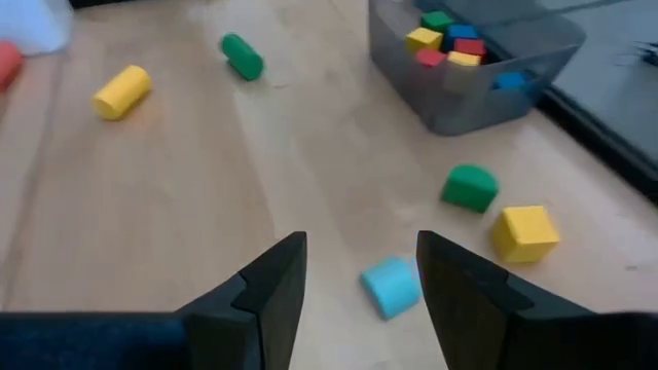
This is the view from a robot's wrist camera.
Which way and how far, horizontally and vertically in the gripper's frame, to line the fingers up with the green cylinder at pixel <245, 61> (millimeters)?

Left by 107 mm, up by 57 mm.

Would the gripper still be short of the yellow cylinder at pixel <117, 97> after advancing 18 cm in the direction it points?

Yep.

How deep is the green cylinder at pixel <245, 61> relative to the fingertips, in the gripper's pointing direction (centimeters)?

Around 30.4 cm.

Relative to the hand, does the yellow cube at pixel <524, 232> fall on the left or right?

Right.

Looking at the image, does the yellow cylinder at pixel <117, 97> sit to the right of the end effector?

Nope.

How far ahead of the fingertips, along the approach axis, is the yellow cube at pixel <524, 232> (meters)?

Around 0.107 m.

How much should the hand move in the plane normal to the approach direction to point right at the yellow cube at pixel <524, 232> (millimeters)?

Right by 123 mm, down by 54 mm.

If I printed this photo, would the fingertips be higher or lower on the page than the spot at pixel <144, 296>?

Higher.

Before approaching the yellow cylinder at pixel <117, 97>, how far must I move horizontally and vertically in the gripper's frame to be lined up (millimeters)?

Left by 228 mm, up by 24 mm.

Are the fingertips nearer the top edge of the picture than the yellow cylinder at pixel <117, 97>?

Nope.

